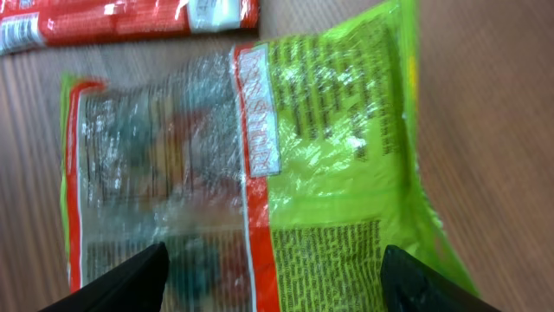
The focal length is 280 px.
Question: Which direction, right or left, is a sideways-moving arm going if it passes over the green packet located at [241, 160] before the barcode located at [20, 34]?
A: left B: right
Answer: A

Question: Reading the objects left to right like words in a sentence, does the barcode located at [20, 34] come after or before the green packet located at [241, 160]?
A: before B: after
Answer: A

Question: Tearing strips off a print of this image starting at its top, which of the green packet located at [241, 160] or the barcode located at [20, 34] is torn away first?
A: the barcode B: the green packet
Answer: A

Question: If the robot was trying to centre the bag located at [53, 22], did its aim overshoot to the left?
A: yes B: no
Answer: B

